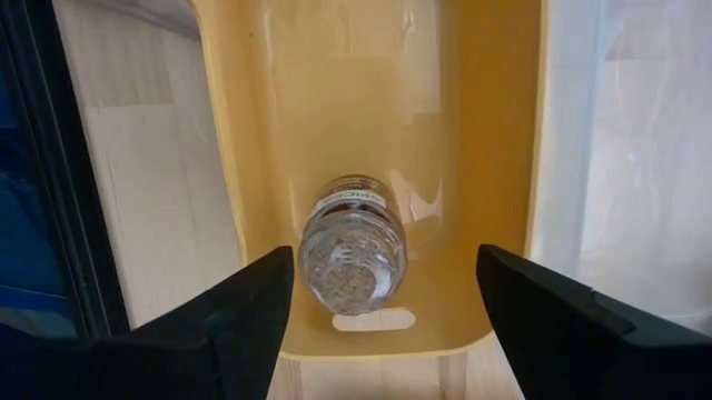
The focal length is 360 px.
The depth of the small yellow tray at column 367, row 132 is 16.4 cm.
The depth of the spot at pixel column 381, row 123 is 16.3 cm.
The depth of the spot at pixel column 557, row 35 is 15.3 cm.
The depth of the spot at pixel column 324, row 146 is 16.6 cm.
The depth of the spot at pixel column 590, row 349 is 6.5 cm.
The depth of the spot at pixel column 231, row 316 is 6.5 cm.
